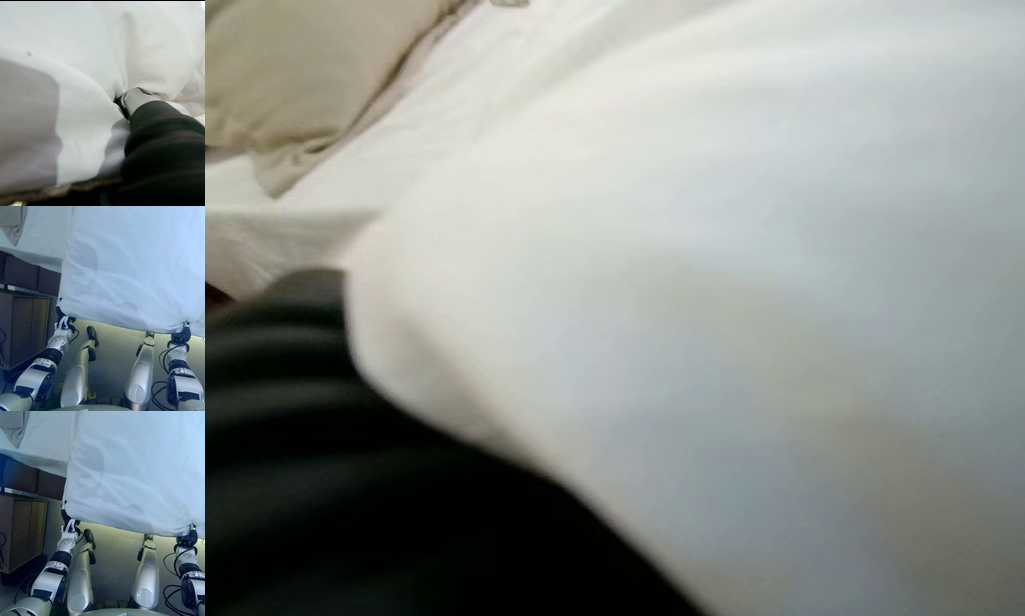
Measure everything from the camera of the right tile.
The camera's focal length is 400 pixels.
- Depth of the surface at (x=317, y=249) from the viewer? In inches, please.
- Roughly 15.0 in from the viewpoint.
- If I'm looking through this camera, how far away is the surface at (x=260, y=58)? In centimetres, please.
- 39.8 cm or so.
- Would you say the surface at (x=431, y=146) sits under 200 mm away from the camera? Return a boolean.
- False
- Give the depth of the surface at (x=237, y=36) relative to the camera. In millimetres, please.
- Around 394 mm.
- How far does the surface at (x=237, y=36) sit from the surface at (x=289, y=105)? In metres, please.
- ~0.077 m
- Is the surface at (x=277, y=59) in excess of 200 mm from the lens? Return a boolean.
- True
